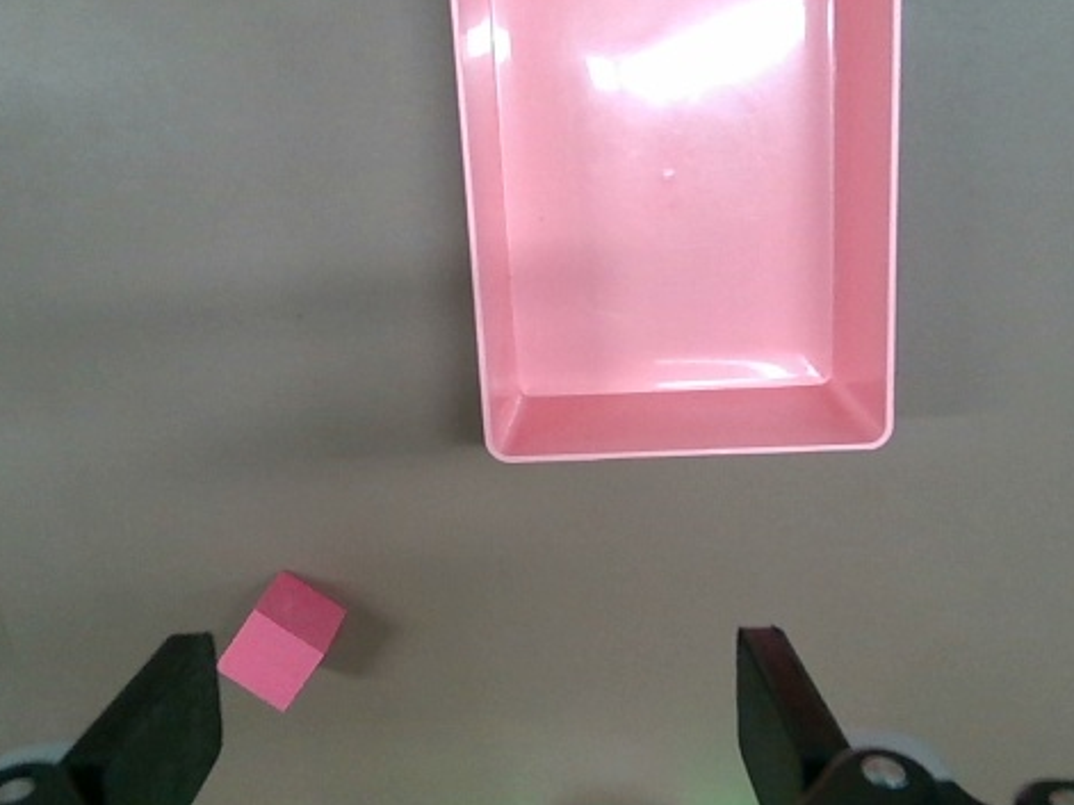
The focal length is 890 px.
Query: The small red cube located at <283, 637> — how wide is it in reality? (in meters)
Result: 0.061m
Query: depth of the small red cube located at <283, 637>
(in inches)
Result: 24.7in
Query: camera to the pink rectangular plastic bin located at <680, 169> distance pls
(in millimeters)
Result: 594mm
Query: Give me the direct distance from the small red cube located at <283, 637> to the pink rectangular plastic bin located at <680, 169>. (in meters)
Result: 0.431m
